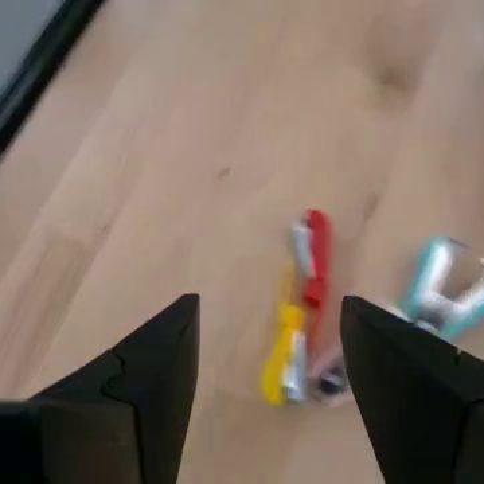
Of the pale claw-shaped staple remover at <460, 312> and the yellow stapler at <284, 358>, the object with the smaller distance to the gripper's fingertips is the yellow stapler.
To reach the pale claw-shaped staple remover at <460, 312>, the red stapler at <313, 268> would have to move horizontally in the image, toward the right.
The way the red stapler at <313, 268> must go, vertically in the frame, to land at the yellow stapler at <284, 358> is down.
